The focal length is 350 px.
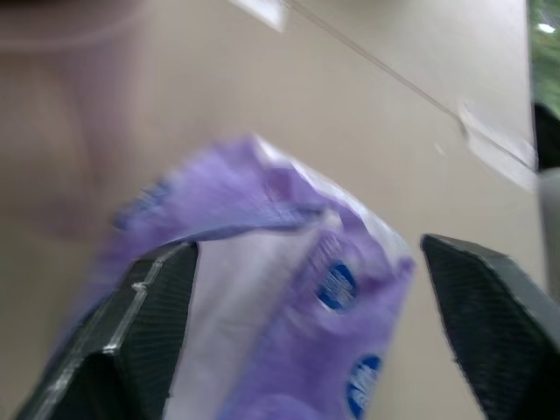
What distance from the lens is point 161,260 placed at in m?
0.078

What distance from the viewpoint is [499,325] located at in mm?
68

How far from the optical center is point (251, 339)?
0.506 feet

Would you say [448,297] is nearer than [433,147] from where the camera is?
Yes

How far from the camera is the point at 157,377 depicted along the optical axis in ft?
0.231

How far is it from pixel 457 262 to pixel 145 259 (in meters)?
0.073

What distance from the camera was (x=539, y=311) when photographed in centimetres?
6.1

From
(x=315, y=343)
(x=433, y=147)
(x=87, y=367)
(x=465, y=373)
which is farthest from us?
(x=433, y=147)

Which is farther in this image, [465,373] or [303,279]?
[303,279]

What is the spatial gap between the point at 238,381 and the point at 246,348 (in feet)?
0.045

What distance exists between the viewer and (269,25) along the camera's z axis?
250 mm

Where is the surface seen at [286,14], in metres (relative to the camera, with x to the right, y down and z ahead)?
(0.009, -0.151, 0.263)

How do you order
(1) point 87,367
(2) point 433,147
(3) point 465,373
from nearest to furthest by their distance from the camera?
(1) point 87,367 → (3) point 465,373 → (2) point 433,147

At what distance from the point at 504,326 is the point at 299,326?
0.346 ft

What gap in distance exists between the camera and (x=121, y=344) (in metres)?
0.059

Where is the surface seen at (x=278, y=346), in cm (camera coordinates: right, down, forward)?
(0.2, 6.2, 15.6)

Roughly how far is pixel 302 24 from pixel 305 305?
21.6 cm

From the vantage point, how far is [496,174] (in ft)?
1.019

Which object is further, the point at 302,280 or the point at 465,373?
the point at 302,280

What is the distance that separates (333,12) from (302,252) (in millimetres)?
223

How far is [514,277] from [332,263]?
0.106m

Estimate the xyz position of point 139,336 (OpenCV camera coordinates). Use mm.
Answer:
(-25, 24, 64)

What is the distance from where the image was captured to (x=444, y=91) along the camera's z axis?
0.318 meters
